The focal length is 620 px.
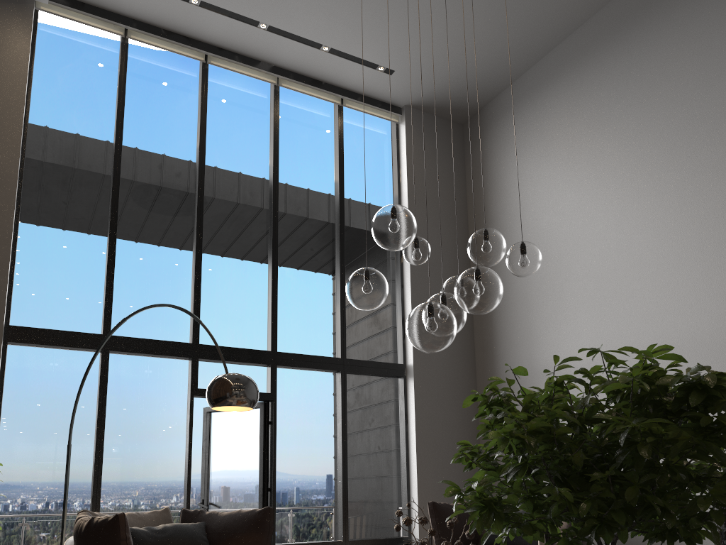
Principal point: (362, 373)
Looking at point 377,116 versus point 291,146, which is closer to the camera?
point 291,146

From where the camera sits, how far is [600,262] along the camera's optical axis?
6310 mm

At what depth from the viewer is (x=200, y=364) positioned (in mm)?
6493

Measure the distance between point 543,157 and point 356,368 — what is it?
10.6 feet

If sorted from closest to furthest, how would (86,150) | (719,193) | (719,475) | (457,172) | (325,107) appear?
(719,475) < (719,193) < (86,150) < (325,107) < (457,172)

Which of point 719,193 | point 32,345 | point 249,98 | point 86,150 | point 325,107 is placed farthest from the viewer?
point 325,107

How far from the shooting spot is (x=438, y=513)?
5858 mm

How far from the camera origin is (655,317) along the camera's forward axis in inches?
225

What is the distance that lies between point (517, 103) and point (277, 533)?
5.82 m

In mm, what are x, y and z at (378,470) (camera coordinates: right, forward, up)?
(188, 7296, -1142)

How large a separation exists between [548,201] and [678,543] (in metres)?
3.86

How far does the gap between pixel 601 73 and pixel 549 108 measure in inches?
28.7

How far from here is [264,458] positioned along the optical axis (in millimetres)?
6621

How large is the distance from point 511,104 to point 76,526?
683 cm

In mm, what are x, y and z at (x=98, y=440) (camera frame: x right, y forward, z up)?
(-2470, 5788, -622)

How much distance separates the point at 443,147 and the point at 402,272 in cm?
192

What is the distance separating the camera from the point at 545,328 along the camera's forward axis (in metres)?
6.92

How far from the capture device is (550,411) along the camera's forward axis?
0.53 meters

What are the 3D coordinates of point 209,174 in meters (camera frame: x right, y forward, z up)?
(-1.71, 6.91, 2.21)

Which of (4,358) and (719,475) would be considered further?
(4,358)

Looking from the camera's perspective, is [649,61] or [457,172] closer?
[649,61]

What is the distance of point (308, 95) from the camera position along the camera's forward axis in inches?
298

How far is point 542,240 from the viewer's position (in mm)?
7069
